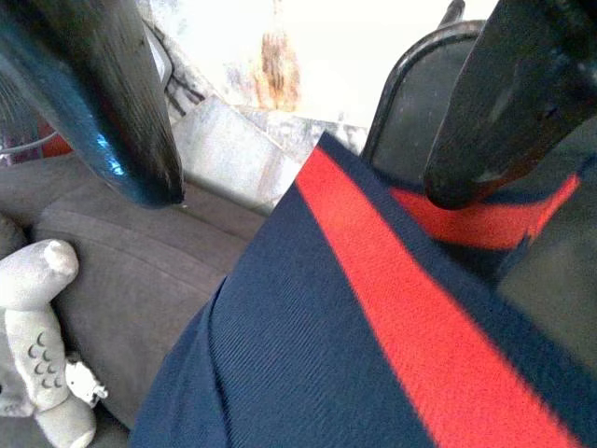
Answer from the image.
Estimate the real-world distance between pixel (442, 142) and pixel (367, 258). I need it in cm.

3 centimetres

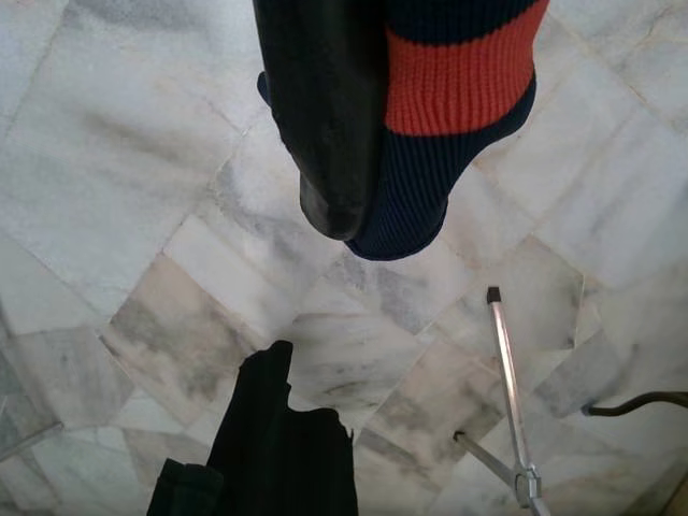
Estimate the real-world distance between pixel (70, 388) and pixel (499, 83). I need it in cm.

121 centimetres

